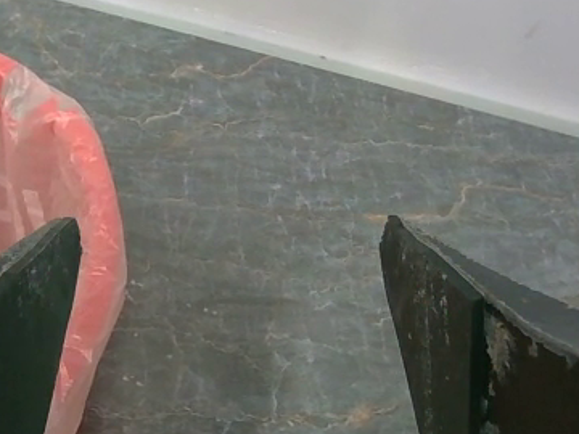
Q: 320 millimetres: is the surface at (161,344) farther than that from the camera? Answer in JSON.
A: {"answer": true}
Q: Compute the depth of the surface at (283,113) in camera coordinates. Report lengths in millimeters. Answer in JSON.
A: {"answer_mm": 605}
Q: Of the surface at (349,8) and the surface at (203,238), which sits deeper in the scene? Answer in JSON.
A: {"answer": "surface at (349,8)"}
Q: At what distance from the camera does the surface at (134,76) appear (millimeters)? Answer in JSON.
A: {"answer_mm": 603}
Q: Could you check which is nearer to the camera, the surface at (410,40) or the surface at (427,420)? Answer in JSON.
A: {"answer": "surface at (427,420)"}
